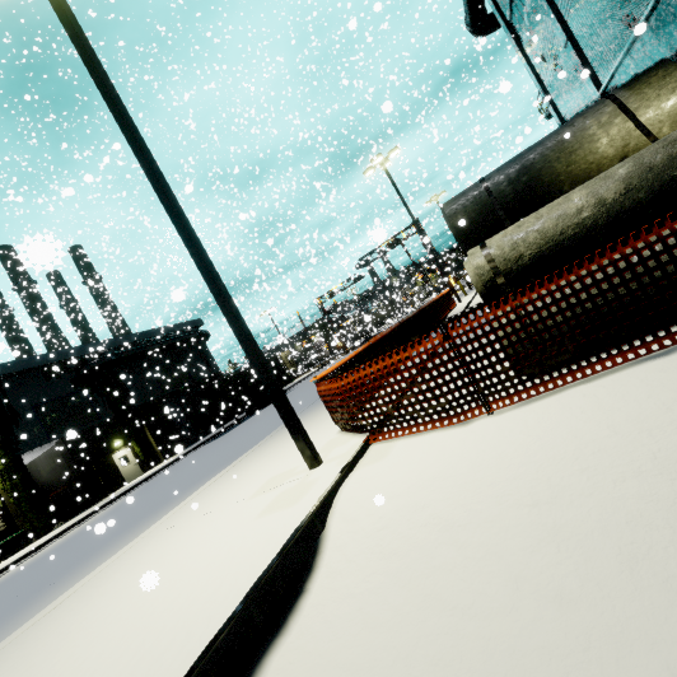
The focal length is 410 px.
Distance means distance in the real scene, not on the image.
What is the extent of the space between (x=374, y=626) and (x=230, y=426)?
30868mm

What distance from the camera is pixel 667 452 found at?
2.72 meters

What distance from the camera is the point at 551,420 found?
3941mm

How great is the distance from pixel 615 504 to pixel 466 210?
33.3 feet

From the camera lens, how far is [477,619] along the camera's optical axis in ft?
8.25

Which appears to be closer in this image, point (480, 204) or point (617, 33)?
point (480, 204)

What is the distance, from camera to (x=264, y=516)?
5.01 meters

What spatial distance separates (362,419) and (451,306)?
60.3 feet

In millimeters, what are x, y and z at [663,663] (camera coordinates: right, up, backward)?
(1419, -1434, -1842)

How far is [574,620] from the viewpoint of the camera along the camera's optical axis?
221cm

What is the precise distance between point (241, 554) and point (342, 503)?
1.24 metres

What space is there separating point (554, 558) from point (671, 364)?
2296 millimetres

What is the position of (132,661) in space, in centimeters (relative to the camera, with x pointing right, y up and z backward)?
(-168, -263, -311)

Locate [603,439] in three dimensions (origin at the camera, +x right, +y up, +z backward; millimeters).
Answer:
(1946, -758, -3137)

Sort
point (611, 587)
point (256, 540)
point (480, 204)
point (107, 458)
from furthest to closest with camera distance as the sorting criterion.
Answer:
point (107, 458), point (480, 204), point (256, 540), point (611, 587)

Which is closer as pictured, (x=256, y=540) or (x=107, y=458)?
(x=256, y=540)

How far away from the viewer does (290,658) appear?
9.76 feet

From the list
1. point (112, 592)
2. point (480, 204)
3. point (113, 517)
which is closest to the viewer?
point (112, 592)

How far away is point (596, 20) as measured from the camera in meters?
14.5

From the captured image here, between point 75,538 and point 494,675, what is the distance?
61.4 ft

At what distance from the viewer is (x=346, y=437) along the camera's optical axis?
6836mm

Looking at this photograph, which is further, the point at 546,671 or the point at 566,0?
the point at 566,0

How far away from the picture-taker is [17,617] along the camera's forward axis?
778 centimetres
